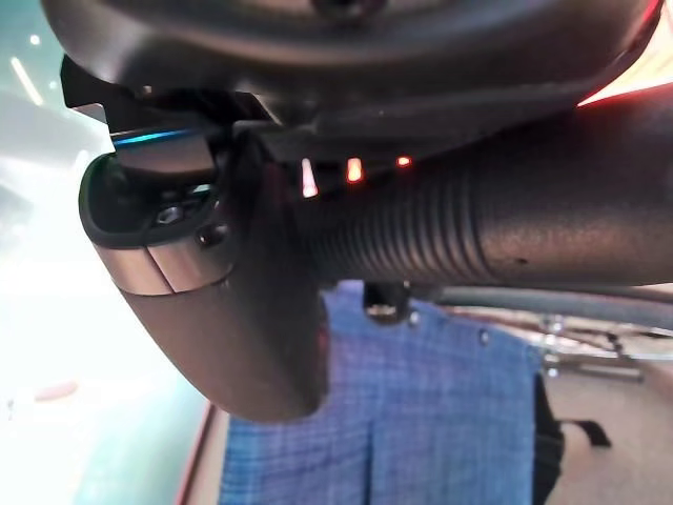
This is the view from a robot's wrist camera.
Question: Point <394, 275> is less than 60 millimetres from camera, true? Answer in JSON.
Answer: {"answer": false}

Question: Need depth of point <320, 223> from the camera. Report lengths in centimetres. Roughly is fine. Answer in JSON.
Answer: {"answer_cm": 8}

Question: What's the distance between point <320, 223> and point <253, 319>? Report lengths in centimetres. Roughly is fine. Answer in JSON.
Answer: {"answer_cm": 3}

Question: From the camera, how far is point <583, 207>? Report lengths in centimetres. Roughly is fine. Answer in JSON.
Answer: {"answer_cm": 5}

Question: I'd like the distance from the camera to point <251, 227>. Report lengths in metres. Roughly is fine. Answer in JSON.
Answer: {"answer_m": 0.07}

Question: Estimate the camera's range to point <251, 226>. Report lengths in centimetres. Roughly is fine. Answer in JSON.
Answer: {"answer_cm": 7}

